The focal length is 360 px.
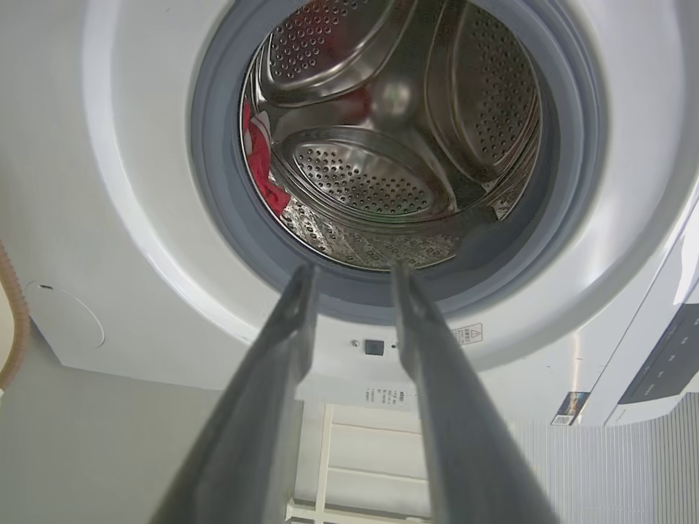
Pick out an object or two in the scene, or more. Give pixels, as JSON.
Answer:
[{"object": "clothes", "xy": [258, 157]}]

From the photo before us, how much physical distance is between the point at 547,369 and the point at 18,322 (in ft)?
1.768

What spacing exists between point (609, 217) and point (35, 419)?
0.763 m

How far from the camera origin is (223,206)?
1.164 ft

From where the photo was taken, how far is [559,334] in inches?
14.25

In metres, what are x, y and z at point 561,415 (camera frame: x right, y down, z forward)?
(0.257, 0.186, 0.429)

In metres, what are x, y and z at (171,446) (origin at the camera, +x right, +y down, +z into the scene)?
(-0.412, 0.428, 0.851)

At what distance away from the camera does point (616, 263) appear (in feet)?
1.047

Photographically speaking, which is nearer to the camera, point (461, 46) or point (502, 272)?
point (502, 272)

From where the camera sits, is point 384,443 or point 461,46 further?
point 384,443

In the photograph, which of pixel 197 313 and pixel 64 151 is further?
pixel 197 313

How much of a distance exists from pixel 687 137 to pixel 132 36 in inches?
17.14

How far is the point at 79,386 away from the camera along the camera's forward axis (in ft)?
1.959

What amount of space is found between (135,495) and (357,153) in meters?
0.826

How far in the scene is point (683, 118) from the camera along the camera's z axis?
0.248 meters

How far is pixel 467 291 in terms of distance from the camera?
0.369m

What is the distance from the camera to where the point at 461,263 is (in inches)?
16.02

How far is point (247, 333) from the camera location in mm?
429
